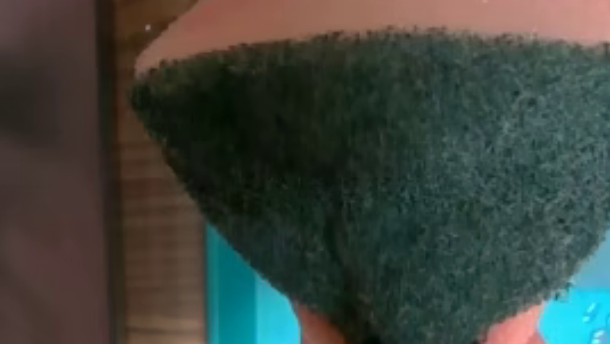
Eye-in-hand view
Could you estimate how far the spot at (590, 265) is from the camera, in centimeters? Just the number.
25.8
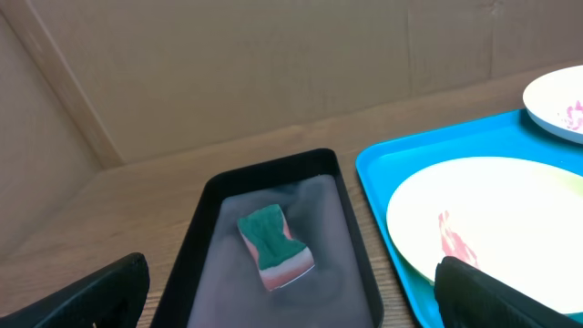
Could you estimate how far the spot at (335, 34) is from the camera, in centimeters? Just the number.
52.7
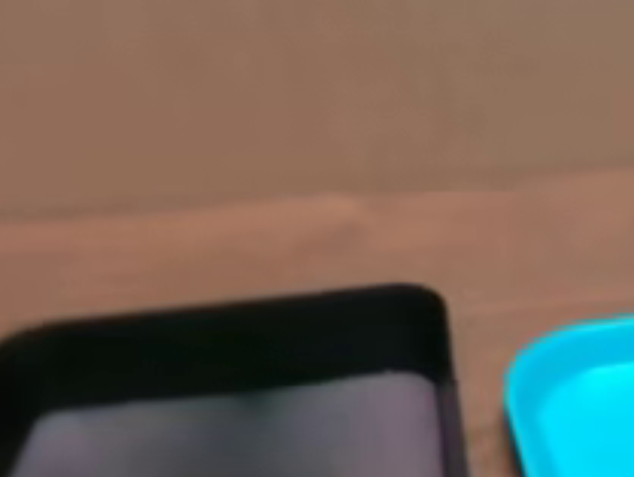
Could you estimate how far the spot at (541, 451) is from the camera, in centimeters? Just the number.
35.5
